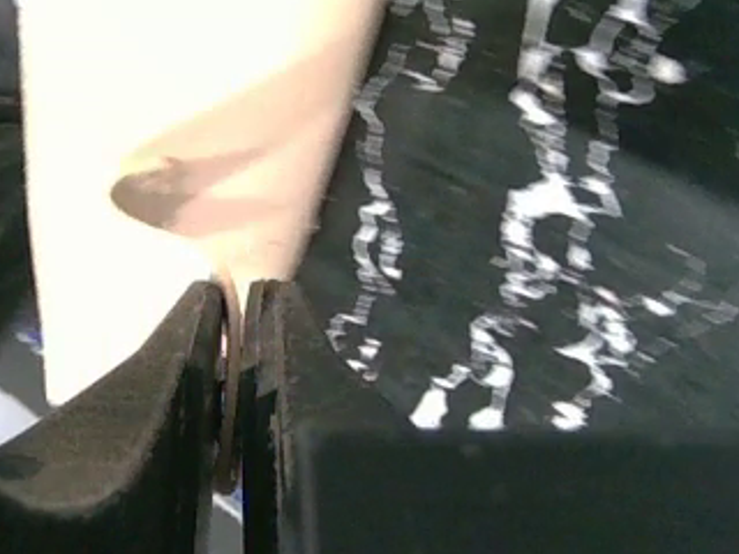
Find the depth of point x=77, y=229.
Roughly 0.167 m
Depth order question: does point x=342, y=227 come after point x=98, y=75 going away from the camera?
Yes
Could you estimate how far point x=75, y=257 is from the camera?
Roughly 0.171 m
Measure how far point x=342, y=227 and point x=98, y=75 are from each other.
Roughly 0.097 m
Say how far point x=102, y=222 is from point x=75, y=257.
Roughly 0.012 m
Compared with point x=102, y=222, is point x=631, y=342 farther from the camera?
Yes
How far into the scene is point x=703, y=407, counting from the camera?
Roughly 0.200 m
